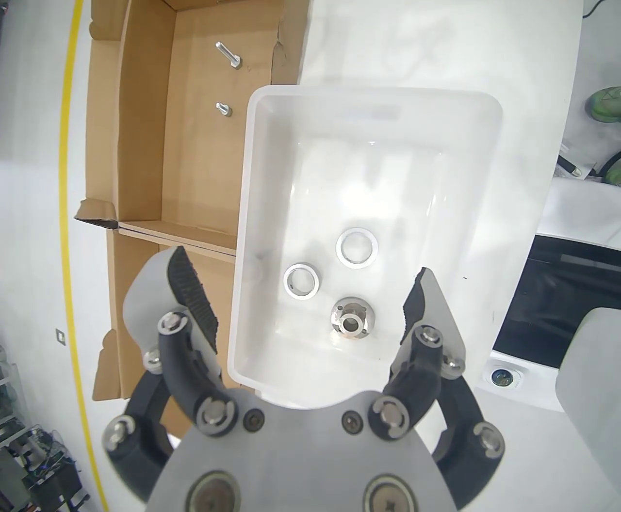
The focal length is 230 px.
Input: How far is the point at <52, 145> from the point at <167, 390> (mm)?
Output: 2226 millimetres.
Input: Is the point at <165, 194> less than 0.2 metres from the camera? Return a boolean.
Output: False
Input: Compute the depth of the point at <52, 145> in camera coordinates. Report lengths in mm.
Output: 1394 millimetres.
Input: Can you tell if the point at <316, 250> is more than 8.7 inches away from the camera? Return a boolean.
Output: True
